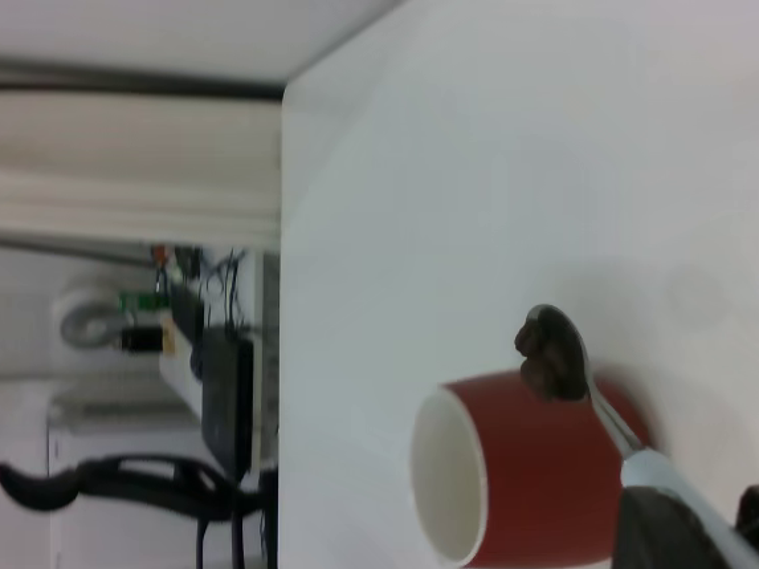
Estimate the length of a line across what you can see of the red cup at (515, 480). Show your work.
Real size ≈ 8.4 cm
Edge pixels: (515, 372), (515, 568)
Size in the image = 568 − 372 = 196 px
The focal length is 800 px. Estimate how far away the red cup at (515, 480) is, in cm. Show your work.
Distance from the camera = focal length × real size / size in the image = 800 × 8.4 / 196 = 34.3 cm
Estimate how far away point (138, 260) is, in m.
2.417
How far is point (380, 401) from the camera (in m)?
0.644
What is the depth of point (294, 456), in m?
0.886
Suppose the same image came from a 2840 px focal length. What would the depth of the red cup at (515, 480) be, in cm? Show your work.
Distance from the camera = focal length × real size / size in the image = 2840 × 8.4 / 196 = 121.7 cm
